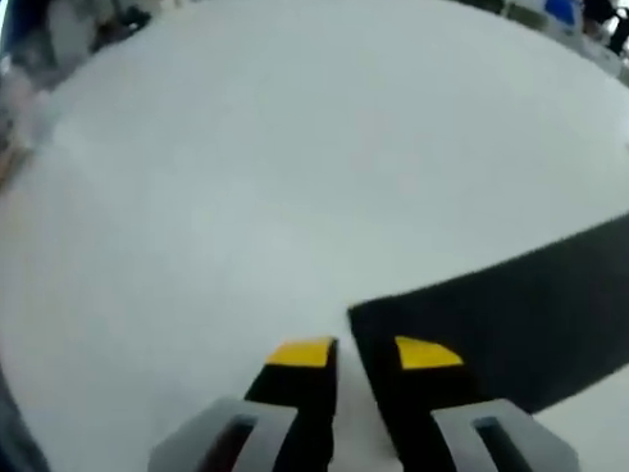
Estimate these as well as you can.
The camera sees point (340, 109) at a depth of 21.5cm.
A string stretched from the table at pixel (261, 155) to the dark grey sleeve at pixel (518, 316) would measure 20.1cm.
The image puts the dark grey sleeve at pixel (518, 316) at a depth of 11.7cm.
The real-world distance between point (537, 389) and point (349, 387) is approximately 10.6cm.
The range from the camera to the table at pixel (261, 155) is 19.5cm.
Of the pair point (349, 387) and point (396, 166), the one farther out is point (396, 166).
